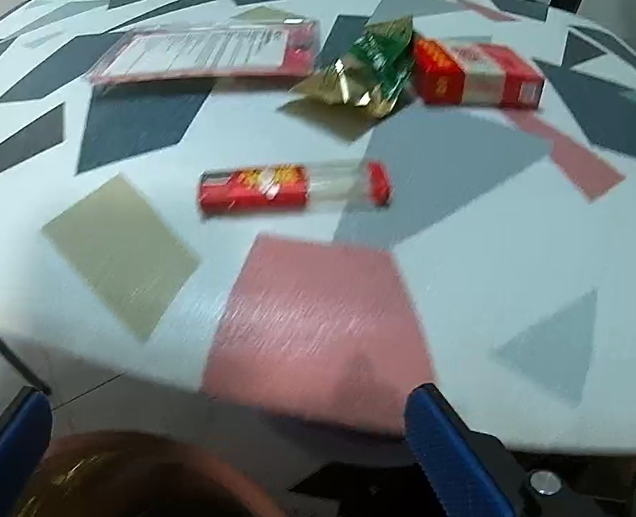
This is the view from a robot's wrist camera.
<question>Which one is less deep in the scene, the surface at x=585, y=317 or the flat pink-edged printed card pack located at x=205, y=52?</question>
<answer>The surface at x=585, y=317.</answer>
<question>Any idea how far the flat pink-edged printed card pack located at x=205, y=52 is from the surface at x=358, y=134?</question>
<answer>13.8 cm.</answer>
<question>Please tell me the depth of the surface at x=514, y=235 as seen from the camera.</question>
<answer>18.5 cm.</answer>
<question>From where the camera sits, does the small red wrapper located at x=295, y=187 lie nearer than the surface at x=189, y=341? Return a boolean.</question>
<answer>False</answer>
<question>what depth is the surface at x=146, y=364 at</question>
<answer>15.0 cm.</answer>
